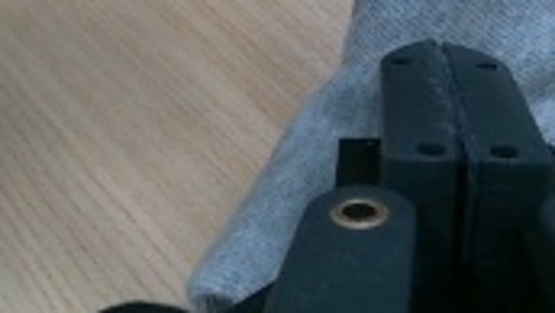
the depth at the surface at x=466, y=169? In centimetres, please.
7.4

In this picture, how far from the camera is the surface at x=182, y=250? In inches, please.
5.3

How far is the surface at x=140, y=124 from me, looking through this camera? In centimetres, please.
15.1

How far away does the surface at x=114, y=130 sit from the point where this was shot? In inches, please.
6.0

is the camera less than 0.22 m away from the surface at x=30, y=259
yes

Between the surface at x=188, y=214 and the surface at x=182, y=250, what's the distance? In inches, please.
0.3

